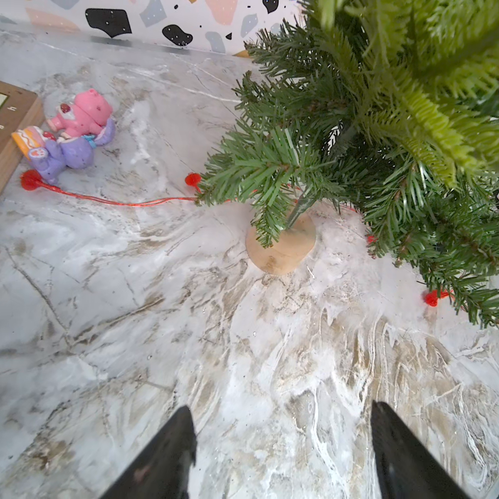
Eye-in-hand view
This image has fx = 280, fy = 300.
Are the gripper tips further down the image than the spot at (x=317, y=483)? no
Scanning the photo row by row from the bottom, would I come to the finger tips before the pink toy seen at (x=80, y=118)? yes
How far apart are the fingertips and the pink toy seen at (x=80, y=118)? approx 363mm
